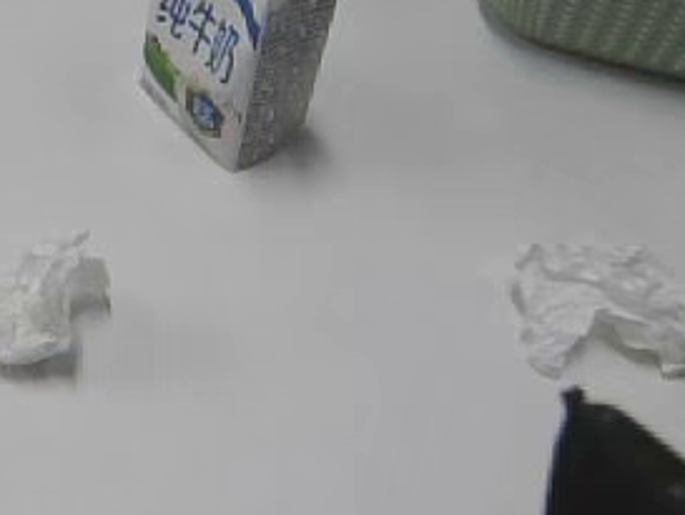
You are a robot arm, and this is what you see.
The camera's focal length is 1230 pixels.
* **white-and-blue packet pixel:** (244, 11)
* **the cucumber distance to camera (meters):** no cucumber in view
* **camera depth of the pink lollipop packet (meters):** not visible
